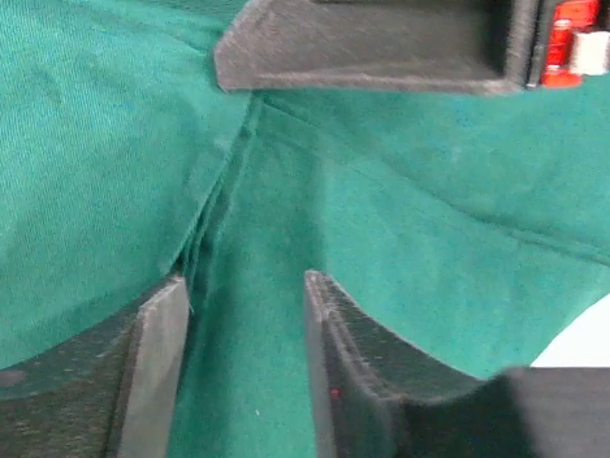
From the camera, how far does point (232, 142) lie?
161 millimetres

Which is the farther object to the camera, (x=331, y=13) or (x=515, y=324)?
(x=515, y=324)

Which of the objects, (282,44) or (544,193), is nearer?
(282,44)

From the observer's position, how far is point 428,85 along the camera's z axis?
0.138 metres

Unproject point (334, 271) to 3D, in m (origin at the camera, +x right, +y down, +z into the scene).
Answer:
(0.010, 0.015, 0.181)

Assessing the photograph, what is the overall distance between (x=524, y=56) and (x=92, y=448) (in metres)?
0.125

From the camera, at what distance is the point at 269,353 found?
0.171 meters

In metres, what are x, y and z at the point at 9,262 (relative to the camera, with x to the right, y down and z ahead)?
(-0.082, 0.009, 0.136)

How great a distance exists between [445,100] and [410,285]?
0.086 metres

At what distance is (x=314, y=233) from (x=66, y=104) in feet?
0.288

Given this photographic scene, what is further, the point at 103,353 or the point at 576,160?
the point at 576,160

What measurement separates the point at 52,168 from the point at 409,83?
10.2cm

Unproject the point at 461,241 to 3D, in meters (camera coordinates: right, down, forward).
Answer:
(0.067, 0.005, 0.225)

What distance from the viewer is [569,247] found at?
0.264 meters

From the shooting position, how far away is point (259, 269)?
0.169 m

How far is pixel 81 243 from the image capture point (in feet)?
0.473

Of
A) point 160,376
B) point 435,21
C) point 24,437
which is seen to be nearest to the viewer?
point 24,437

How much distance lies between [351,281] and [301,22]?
0.091 meters

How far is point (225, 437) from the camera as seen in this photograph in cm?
16.6

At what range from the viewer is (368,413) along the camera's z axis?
67mm

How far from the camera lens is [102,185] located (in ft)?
0.476

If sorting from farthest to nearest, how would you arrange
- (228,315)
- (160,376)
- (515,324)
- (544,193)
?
1. (544,193)
2. (515,324)
3. (228,315)
4. (160,376)

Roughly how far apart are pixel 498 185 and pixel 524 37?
0.422 ft
